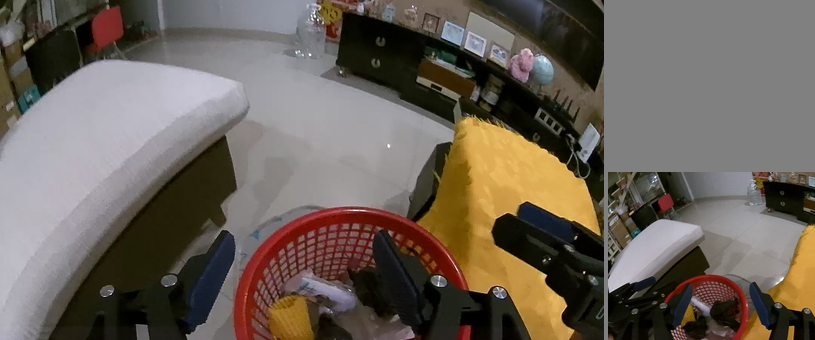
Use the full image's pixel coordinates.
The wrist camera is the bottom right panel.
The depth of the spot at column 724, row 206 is 186.5 centimeters.
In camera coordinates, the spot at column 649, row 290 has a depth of 44.0 centimeters.
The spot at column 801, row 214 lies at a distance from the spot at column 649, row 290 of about 152.3 centimeters.
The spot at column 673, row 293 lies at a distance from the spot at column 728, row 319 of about 15.8 centimeters.
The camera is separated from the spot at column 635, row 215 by 172.2 centimeters.
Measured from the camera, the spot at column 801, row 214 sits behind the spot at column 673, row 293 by 56.6 centimeters.
